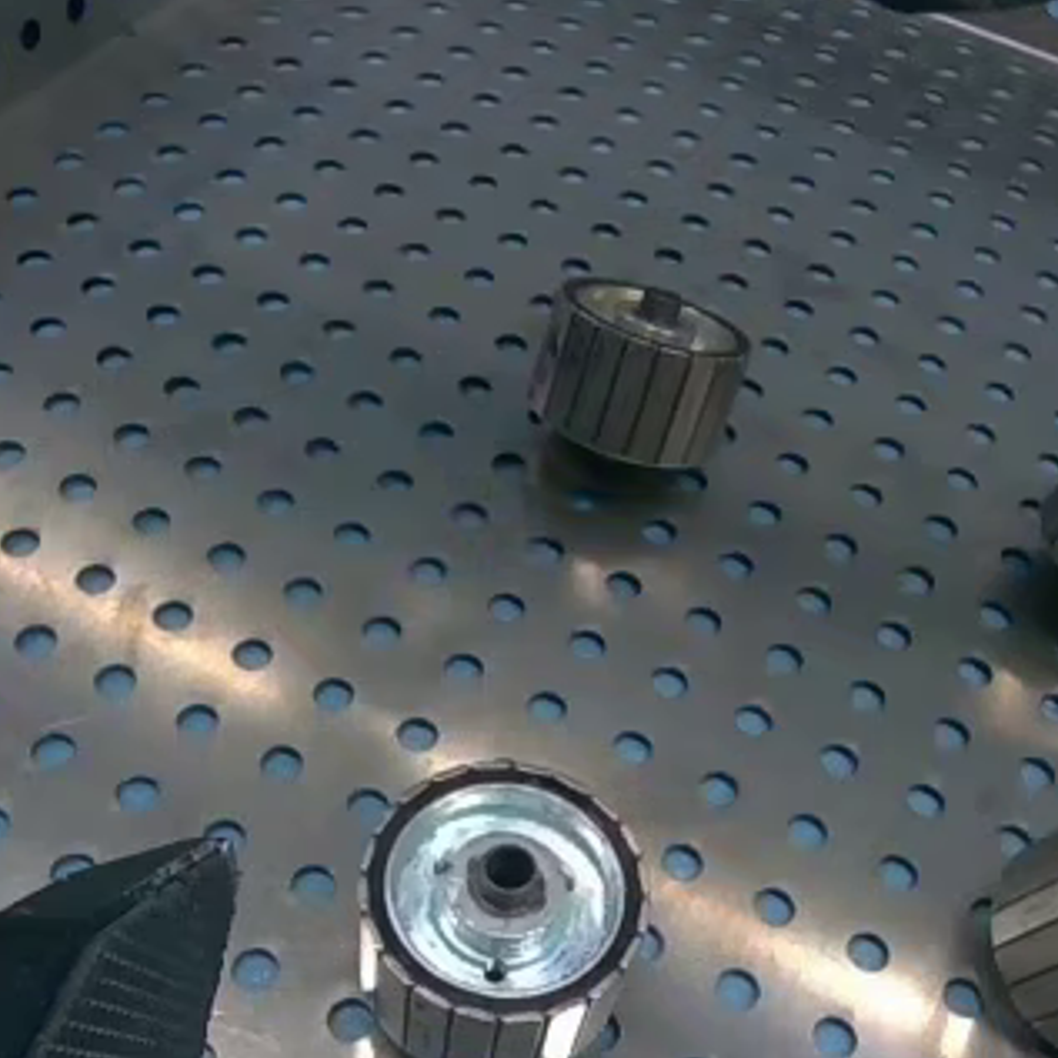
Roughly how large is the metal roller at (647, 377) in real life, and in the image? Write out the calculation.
Actual size ≈ 3.6 cm
Endpoints: (546, 343), (729, 405)
Size in the image = √((729 − 546)² + (405 − 343)²) = 193 px
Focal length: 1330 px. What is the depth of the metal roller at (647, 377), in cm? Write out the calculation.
Depth = focal length × actual size / size in the image = 1330 × 3.6 / 193 = 24.8 cm
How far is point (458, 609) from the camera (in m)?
0.241
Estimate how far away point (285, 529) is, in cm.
24.5
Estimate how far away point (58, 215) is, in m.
0.286
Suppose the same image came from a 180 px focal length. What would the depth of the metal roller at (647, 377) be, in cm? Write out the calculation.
Depth = focal length × actual size / size in the image = 180 × 3.6 / 193 = 3.4 cm
